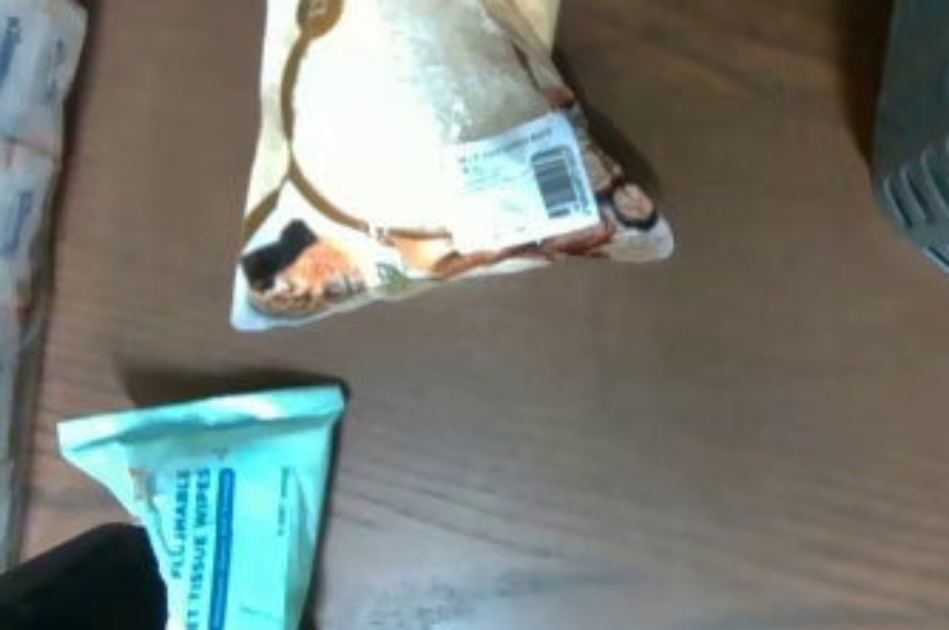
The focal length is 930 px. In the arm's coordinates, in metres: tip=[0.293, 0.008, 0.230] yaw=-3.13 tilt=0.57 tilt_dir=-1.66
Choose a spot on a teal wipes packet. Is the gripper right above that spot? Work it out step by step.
Teal wipes packet: at (214, 466)
Going straight down, the gripper lands at: (552, 422)
Offset right in the picture ≈ -0.108 m
Offset up in the picture ≈ -0.012 m
Picture right, in the arm's axes = (cos(yaw), sin(yaw)) = (cos(-3.13), sin(-3.13)) = (-1.000, -0.012)
Picture up, in the arm's axes = (-sin(yaw), cos(yaw)) = (0.012, -1.000)
Move = offset right · picture right + offset up · picture up = -0.108 · (-1.000, -0.012) + (-0.012) · (0.012, -1.000) = (0.108, 0.013) m
New position = tip + move = (0.293, 0.008) + (0.108, 0.013) = (0.401, 0.021) m
Length of the move = √(0.108² + 0.013²) = 0.109 m
Lined up (within 0.02 m)? 0.109 ≥ 0.02, so no
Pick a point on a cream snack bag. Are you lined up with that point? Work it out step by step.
Cream snack bag: at (436, 177)
Going straight down, the gripper lands at: (552, 422)
Offset right in the picture ≈ -0.041 m
Offset up in the picture ≈ 0.084 m
Picture right, in the arm's axes = (cos(yaw), sin(yaw)) = (cos(-3.13), sin(-3.13)) = (-1.000, -0.012)
Picture up, in the arm's axes = (-sin(yaw), cos(yaw)) = (0.012, -1.000)
Move = offset right · picture right + offset up · picture up = -0.041 · (-1.000, -0.012) + 0.084 · (0.012, -1.000) = (0.042, -0.084) m
New position = tip + move = (0.293, 0.008) + (0.042, -0.084) = (0.335, -0.076) m
Length of the move = √(0.042² + (-0.084)²) = 0.094 m
Lined up (within 0.02 m)? 0.094 ≥ 0.02, so no
